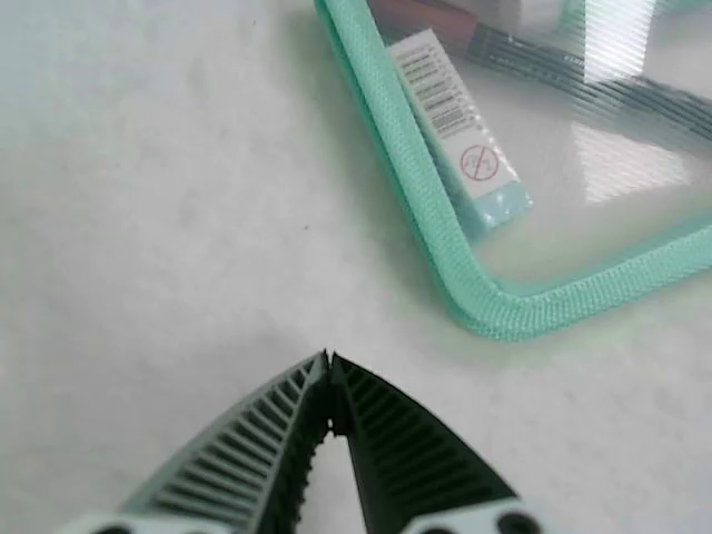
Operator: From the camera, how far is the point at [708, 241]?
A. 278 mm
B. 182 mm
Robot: B. 182 mm
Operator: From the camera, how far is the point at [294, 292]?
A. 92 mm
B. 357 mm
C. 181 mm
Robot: C. 181 mm
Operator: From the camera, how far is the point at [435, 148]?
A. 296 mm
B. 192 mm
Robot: B. 192 mm
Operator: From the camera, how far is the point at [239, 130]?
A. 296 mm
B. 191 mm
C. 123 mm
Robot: B. 191 mm
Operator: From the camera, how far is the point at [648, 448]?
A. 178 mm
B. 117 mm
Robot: A. 178 mm
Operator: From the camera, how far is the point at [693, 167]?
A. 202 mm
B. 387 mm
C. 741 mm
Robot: A. 202 mm
